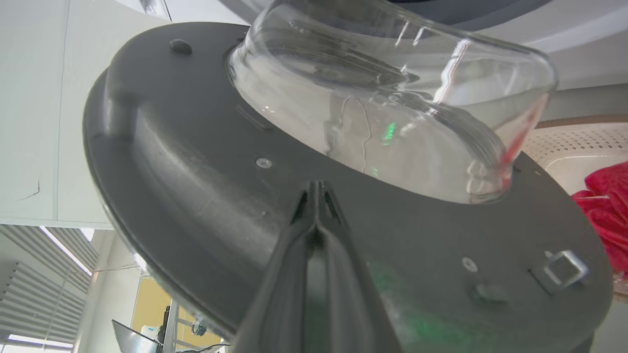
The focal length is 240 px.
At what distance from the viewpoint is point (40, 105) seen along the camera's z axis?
786 millimetres

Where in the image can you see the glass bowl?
(383, 113)

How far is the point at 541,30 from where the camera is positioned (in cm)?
29.5

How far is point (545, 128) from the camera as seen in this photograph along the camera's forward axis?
401 mm

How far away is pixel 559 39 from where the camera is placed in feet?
0.971

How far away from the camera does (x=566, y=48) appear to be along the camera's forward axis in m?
0.305
